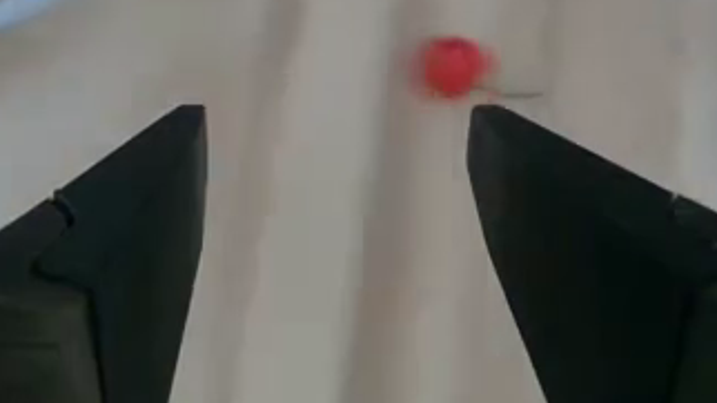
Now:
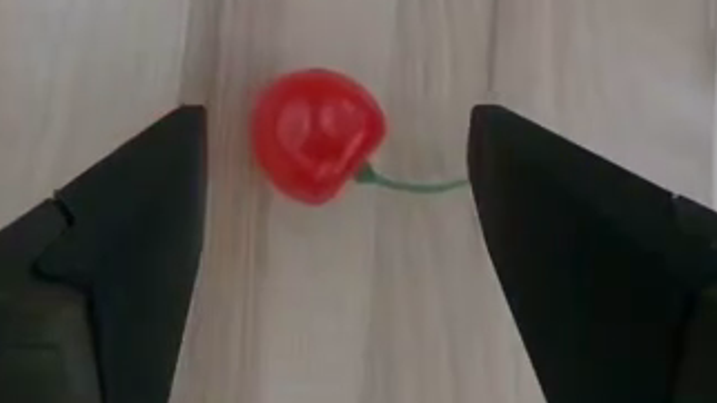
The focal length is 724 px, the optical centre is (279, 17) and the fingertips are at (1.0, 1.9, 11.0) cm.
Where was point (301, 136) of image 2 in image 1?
[445, 69]
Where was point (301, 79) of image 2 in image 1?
[446, 42]
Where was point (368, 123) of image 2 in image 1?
[484, 62]
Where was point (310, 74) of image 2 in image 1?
[452, 39]
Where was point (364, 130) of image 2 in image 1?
[482, 65]
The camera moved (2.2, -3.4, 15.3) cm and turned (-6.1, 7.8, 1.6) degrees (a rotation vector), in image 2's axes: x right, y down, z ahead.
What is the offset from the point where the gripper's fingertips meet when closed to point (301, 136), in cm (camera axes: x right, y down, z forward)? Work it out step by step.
Same point in image 1: (445, 69)
Lens distortion: small
With the camera's turn undone = (445, 69) rotated by (6.1, -7.8, -1.6) degrees = (344, -12)
Shift in y = -12 - 136 = -148 px
Pixels from centre = -12 - 17 = -29 px
Depth = (focal length * move down - pixels from centre * move ahead) / shift = (724 * (-3.4) - (-29) * 15.3) / (-148) = (-2461.6 - (-443.7)) / (-148) = -2017.9 / (-148) = 13.6 cm
Right of the camera = (x - centre x) * depth / focal length = (301 - 279) * 13.6 / 724 = 0.4 cm
Down from the camera = (y - centre y) * depth / focal length = (136 - 17) * 13.6 / 724 = 2.2 cm
Offset = (right, down, depth) - fingertips = (0.4, 2.2, 13.6) - (1.0, 1.9, 11.0) = (-0.6, 0.3, 2.6) cm
Would the fingertips close on that exact spot? no
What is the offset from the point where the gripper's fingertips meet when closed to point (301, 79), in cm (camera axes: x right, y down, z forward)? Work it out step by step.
Same point in image 1: (446, 42)
Lens distortion: small
With the camera's turn undone = (446, 42) rotated by (6.1, -7.8, -1.6) degrees = (344, -38)
Shift in y = -38 - 79 = -117 px
Pixels from centre = -38 - 17 = -55 px
Depth = (focal length * move down - pixels from centre * move ahead) / shift = (724 * (-3.4) - (-55) * 15.3) / (-117) = (-2461.6 - (-841.5)) / (-117) = -1620.1 / (-117) = 13.8 cm
Right of the camera = (x - centre x) * depth / focal length = (301 - 279) * 13.8 / 724 = 0.4 cm
Down from the camera = (y - centre y) * depth / focal length = (79 - 17) * 13.8 / 724 = 1.2 cm
Offset = (right, down, depth) - fingertips = (0.4, 1.2, 13.8) - (1.0, 1.9, 11.0) = (-0.6, -0.7, 2.8) cm
Would the fingertips close on that exact spot? no
